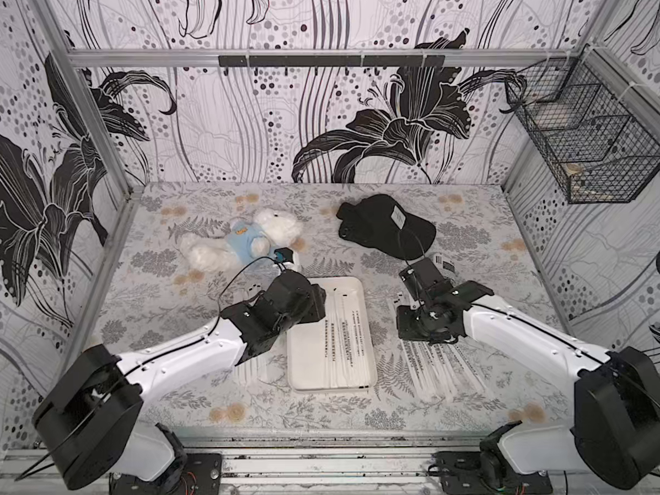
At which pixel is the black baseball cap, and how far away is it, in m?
(379, 222), 1.074 m
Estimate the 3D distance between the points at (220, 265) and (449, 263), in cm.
57.0
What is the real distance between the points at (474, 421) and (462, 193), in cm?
66.1
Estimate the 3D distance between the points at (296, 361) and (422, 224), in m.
0.523
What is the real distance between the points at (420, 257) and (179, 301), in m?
0.633
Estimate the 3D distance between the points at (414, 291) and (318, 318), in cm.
18.1
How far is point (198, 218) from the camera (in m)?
1.172
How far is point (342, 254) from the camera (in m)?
1.089
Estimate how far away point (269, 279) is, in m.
1.034
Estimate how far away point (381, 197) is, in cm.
113.4
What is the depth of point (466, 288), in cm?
64.5
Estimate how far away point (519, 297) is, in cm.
99.5
